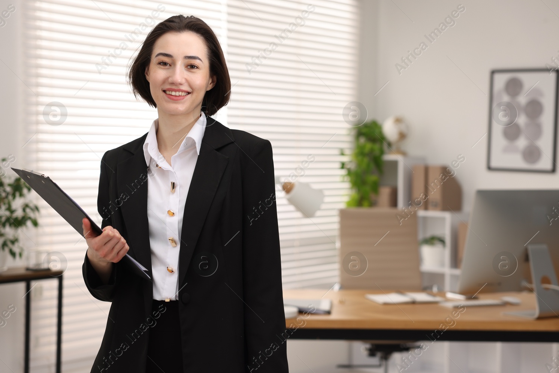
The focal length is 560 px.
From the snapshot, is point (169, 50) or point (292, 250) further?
point (292, 250)

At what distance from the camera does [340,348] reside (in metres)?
4.85

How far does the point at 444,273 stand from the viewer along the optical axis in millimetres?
4651

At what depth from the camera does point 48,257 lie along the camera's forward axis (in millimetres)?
3129

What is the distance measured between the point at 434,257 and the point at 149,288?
140 inches

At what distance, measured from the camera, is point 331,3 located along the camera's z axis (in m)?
4.85

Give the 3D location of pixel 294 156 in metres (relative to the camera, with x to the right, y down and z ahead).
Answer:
(0.12, -0.24, 4.58)

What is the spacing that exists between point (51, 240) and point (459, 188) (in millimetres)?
3110

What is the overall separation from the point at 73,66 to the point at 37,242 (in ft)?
3.43

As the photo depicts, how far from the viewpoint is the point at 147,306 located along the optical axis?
1342mm

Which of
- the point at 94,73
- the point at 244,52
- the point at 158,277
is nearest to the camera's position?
the point at 158,277

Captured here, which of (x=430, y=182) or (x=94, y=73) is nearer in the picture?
(x=94, y=73)

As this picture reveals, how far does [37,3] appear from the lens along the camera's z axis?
3149 mm

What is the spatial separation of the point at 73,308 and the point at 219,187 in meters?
2.36

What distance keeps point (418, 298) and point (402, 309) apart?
0.80ft

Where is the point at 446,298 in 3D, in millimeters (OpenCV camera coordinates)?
(889, 596, 2961)

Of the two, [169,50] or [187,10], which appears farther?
[187,10]

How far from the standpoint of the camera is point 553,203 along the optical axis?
8.13 ft

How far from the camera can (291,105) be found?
459cm

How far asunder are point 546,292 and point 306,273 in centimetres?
233

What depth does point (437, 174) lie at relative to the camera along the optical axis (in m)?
4.47

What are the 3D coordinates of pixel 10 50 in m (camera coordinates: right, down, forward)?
(-1.47, -0.74, 3.03)

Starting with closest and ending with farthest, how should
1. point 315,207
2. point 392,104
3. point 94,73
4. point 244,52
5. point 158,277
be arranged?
point 158,277
point 315,207
point 94,73
point 244,52
point 392,104
